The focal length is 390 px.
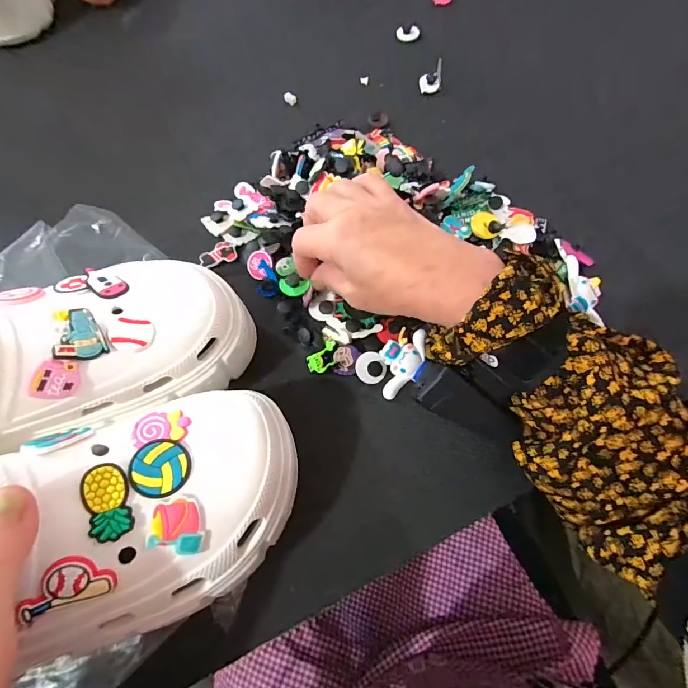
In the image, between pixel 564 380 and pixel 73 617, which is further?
pixel 564 380

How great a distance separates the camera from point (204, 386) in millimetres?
262

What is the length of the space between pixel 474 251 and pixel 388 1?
446 mm

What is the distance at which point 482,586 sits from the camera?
1.453 ft

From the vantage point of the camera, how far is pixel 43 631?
6.85 inches

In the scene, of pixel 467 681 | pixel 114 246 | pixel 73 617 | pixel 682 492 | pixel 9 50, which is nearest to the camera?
pixel 73 617

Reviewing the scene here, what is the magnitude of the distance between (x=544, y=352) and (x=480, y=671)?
0.347 meters

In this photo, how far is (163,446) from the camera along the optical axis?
19.8cm

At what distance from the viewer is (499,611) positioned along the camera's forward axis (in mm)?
427

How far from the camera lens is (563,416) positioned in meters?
0.232

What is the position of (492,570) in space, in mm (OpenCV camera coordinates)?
(171, 261, 449)

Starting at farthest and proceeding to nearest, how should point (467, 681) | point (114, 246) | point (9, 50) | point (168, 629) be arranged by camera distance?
point (9, 50), point (467, 681), point (114, 246), point (168, 629)

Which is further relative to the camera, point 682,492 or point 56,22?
point 56,22

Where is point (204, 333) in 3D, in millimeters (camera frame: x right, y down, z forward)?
(-86, -7, 240)

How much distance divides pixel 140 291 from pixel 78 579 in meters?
0.155

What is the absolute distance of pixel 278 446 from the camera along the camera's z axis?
0.729ft

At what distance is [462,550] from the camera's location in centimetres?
46.9

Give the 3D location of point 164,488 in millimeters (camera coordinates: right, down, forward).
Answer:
(-88, 71, 192)

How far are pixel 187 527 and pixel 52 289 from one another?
0.540 ft

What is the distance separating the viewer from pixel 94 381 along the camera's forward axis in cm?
21.6

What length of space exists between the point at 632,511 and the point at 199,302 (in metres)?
0.287

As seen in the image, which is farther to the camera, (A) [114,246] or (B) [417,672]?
(B) [417,672]

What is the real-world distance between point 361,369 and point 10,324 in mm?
211
